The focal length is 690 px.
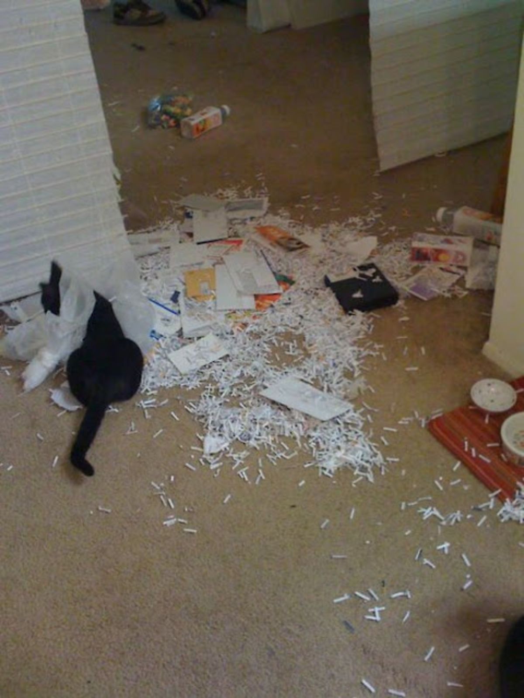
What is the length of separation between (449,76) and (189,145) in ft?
3.37

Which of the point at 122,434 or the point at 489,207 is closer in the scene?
the point at 122,434

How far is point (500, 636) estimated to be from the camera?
3.84 feet

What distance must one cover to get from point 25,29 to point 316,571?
4.37 ft

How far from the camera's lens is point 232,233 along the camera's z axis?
221 centimetres

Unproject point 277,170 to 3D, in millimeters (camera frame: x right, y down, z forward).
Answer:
(57, -651, 2531)

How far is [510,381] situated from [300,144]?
1.47 metres

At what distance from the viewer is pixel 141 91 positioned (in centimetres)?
330

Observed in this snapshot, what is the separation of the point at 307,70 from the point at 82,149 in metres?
1.84

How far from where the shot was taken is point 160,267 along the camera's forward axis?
2096mm

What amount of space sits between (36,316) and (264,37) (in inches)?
98.6

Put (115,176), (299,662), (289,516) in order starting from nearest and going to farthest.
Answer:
1. (299,662)
2. (289,516)
3. (115,176)

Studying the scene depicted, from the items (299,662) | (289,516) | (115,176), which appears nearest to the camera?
(299,662)

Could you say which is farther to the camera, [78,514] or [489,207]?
[489,207]

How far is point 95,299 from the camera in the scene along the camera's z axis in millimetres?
1753

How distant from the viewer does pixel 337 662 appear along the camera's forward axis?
1.15m

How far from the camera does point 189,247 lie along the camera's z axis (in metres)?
2.17

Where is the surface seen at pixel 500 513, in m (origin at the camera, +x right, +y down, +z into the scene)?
(0.46, 0.32, 1.34)

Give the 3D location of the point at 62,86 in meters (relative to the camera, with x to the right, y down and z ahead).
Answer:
(-0.48, -0.63, 1.67)

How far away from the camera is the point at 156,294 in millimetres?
1981

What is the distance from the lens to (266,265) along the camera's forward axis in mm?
2035

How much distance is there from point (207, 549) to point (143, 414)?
16.2 inches

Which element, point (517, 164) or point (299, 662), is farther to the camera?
point (517, 164)
